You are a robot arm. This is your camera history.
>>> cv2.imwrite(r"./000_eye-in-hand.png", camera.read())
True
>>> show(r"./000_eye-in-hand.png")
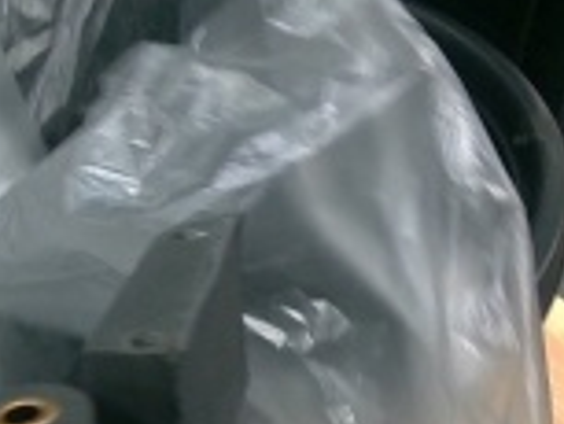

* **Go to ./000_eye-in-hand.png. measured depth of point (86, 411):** 0.071 meters.
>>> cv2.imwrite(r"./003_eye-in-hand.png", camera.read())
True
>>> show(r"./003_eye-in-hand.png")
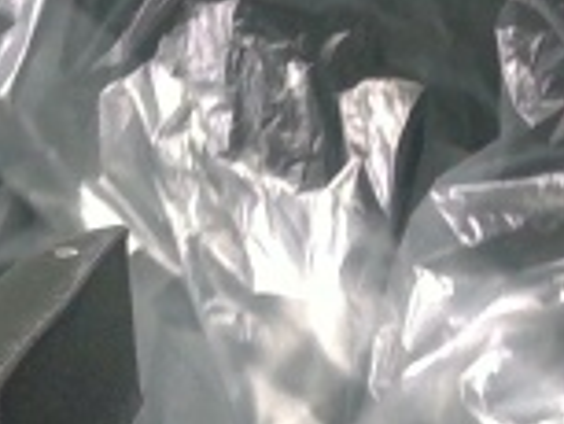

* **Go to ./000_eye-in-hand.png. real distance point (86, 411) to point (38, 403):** 0.005 meters.
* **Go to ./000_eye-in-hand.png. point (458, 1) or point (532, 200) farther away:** Point (458, 1).
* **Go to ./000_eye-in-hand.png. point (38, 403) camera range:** 0.072 meters.
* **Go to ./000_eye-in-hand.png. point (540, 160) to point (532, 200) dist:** 0.013 meters.
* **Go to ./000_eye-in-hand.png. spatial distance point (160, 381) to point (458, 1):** 1.616 meters.
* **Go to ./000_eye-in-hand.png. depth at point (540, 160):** 0.214 meters.
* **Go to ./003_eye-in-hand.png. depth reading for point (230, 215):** 0.229 meters.
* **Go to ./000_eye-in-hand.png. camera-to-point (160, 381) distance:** 0.074 meters.
